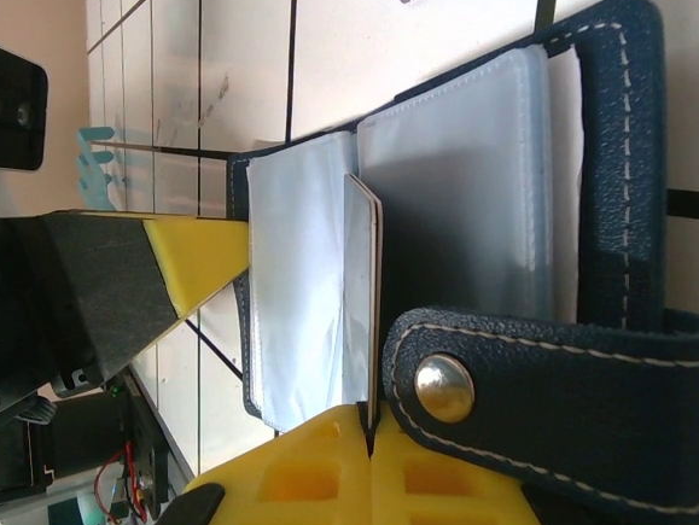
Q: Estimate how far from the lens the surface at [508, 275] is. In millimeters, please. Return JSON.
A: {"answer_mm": 82}
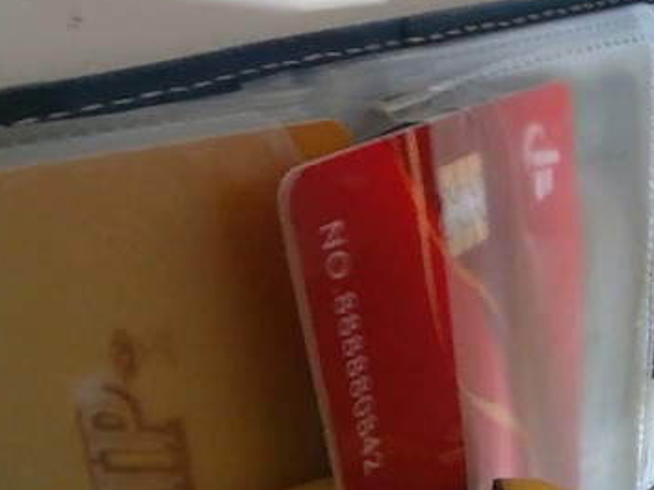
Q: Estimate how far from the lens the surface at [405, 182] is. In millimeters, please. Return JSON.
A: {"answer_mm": 78}
